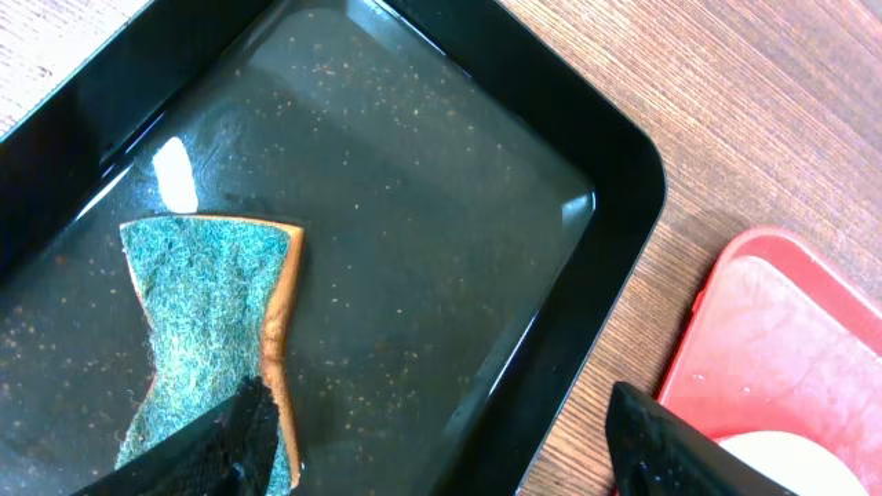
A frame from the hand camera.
To be in the horizontal centre of the wrist-camera image, the black tray @ [132, 97] would need to be nudged to the right.
Best lateral move for the gripper to clear the red tray @ [776, 369]: left.
For the red tray @ [776, 369] versus the black tray @ [132, 97] in the camera frame, the vertical direction is down.
Distance to the camera of the black tray @ [132, 97], compared with the red tray @ [776, 369]: closer.
